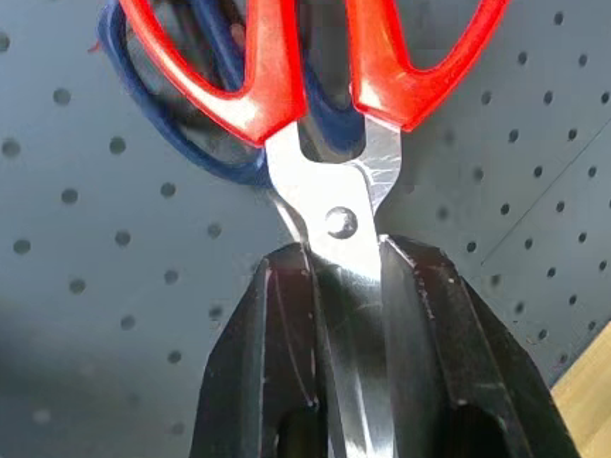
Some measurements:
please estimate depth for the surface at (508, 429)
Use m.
0.063 m
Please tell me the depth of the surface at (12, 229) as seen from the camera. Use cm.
19.0 cm
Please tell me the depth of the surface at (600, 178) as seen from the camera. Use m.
0.274 m
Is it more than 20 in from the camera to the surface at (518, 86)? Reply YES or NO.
NO
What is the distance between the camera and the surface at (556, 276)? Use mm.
283 mm
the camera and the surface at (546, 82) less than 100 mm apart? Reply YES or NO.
NO
